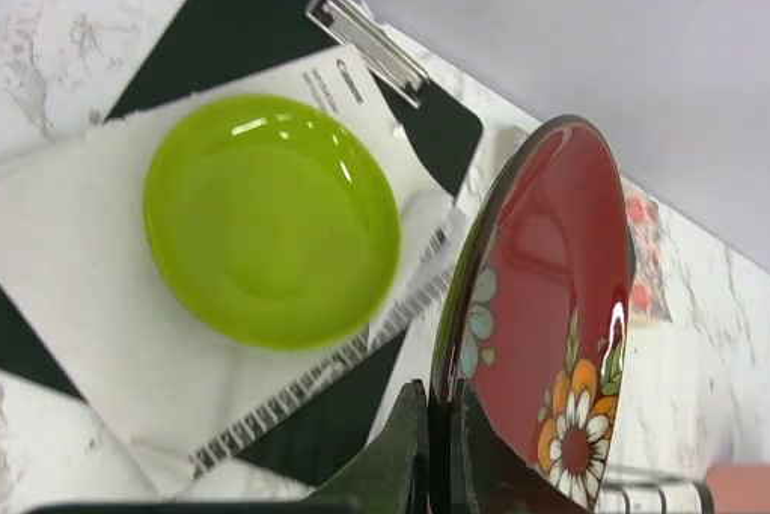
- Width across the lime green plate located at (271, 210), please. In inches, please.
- roughly 6.0 inches
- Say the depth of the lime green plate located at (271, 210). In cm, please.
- Roughly 34.8 centimetres.
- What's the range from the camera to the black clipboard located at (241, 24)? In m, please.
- 0.363 metres or so.
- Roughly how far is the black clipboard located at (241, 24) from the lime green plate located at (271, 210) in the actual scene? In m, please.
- That's roughly 0.121 metres.
